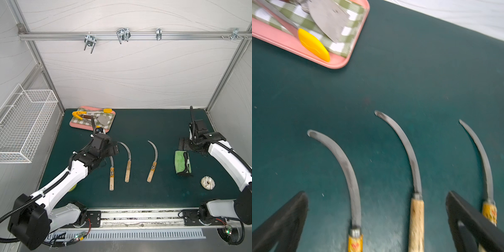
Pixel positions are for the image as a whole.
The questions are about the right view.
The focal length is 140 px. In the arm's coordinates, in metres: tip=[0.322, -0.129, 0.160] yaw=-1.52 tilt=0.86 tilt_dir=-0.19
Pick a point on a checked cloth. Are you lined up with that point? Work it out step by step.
Checked cloth: pixel (347, 37)
Where the gripper would land, going straight down: (353, 189)
Gap right in the image ~ -0.030 m
Gap up in the image ~ 0.282 m
Image right, in the arm's axes = (cos(yaw), sin(yaw)) = (cos(-1.52), sin(-1.52)) = (0.051, -0.999)
Image up, in the arm's axes = (-sin(yaw), cos(yaw)) = (0.999, 0.051)
Move = gap right * image right + gap up * image up = -0.030 * (0.051, -0.999) + 0.282 * (0.999, 0.051) = (0.280, 0.044) m
Target = tip + move = (0.322, -0.129) + (0.280, 0.044) = (0.602, -0.085) m
Length of the move = sqrt(0.280**2 + 0.044**2) = 0.283 m
Lined up (within 0.02 m)? 0.283 >= 0.02, so no
